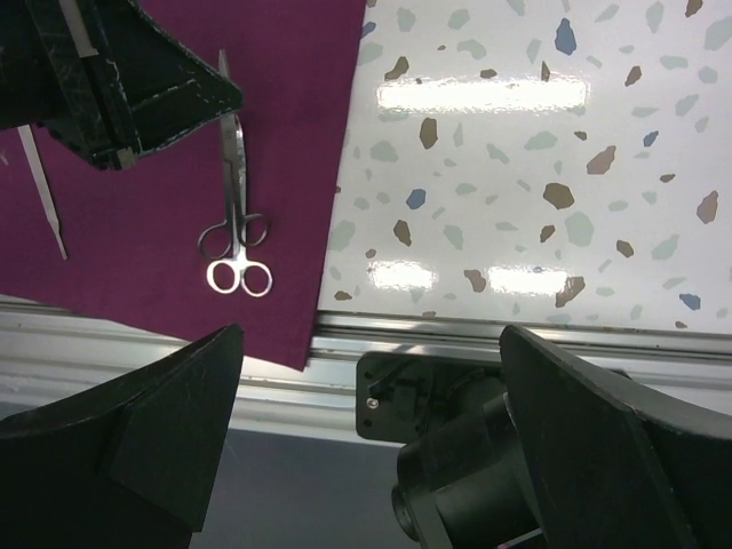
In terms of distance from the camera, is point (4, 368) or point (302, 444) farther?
point (4, 368)

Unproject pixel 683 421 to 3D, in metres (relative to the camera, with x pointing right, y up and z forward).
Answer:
(0.048, -0.022, 0.069)

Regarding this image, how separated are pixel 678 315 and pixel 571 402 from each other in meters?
0.270

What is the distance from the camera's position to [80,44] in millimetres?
170

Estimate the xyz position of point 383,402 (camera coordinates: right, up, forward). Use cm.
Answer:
(0.7, -9.3, 34.9)

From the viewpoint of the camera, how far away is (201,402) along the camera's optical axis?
114mm

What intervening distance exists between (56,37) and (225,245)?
0.196 metres

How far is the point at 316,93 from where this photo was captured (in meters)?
0.314

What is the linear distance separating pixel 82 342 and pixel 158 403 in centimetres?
37.0

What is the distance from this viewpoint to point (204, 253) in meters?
0.352

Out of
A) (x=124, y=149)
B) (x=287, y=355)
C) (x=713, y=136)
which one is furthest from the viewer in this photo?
(x=287, y=355)

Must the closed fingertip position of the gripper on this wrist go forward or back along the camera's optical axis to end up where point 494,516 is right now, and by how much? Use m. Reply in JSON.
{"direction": "forward", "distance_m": 0.050}

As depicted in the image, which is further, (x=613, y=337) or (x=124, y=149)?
(x=613, y=337)

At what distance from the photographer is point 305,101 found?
31.7cm

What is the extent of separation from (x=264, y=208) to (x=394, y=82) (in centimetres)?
13.0

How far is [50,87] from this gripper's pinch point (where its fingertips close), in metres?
0.161

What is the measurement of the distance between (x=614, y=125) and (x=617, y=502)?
278 millimetres

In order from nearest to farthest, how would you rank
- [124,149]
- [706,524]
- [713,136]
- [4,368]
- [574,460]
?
[706,524]
[574,460]
[124,149]
[713,136]
[4,368]

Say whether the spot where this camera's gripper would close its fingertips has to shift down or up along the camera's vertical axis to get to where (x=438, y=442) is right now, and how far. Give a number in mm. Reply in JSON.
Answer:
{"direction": "down", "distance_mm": 64}

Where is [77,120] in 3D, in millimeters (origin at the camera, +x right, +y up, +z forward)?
(-120, 65, 179)

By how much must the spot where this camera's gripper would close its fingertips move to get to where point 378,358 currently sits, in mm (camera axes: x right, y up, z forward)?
(4, -41, 196)

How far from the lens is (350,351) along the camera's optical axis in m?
0.353

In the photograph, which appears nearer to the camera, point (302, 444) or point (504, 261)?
point (504, 261)

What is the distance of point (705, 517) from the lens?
0.199ft

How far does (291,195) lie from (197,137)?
84mm

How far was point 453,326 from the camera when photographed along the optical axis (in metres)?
0.336

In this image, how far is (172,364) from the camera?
4.11 inches
